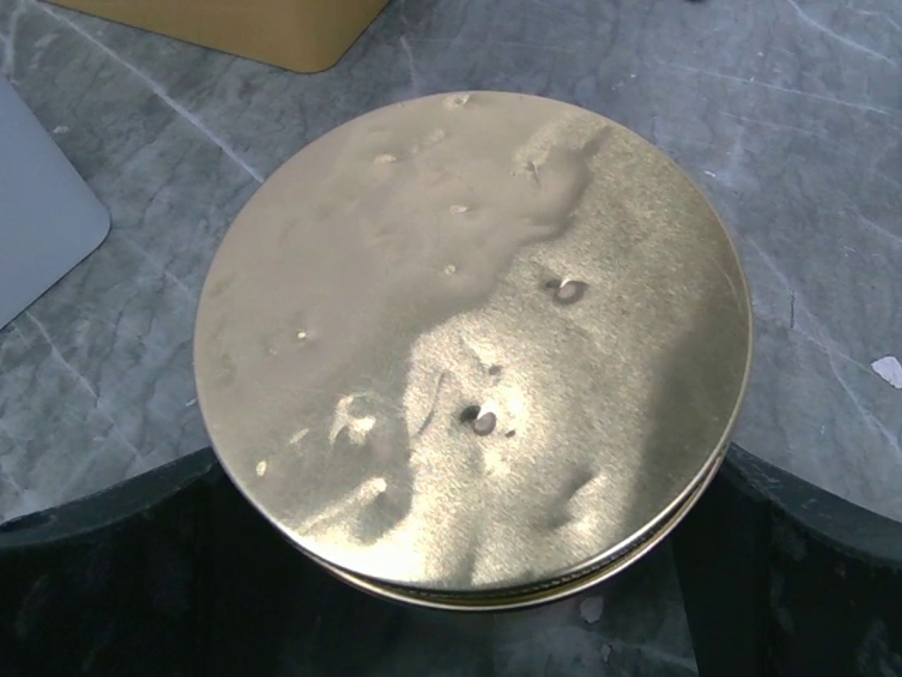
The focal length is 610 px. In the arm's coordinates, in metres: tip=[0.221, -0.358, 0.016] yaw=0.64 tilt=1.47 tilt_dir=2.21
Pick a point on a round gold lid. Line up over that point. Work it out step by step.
Round gold lid: pixel (475, 318)
Spot straight below the gripper: (492, 413)
Gap right in the picture ≈ -0.002 m
Gap up in the picture ≈ -0.016 m (as if seen from straight overhead; perspective puts the point's pixel above the landing spot)
Picture right, in the arm's axes = (cos(yaw), sin(yaw)) = (cos(0.64), sin(0.64)) = (0.802, 0.597)
Picture up, in the arm's axes = (-sin(yaw), cos(yaw)) = (-0.597, 0.802)
Move = gap right · picture right + gap up · picture up = -0.002 · (0.802, 0.597) + (-0.016) · (-0.597, 0.802) = (0.008, -0.014) m
Target = tip + move = (0.221, -0.358) + (0.008, -0.014) = (0.229, -0.372) m
Distance to move = √(0.008² + (-0.014)²) = 0.016 m
Lined up to begin with (within 0.02 m)? 0.016 < 0.02, so yes
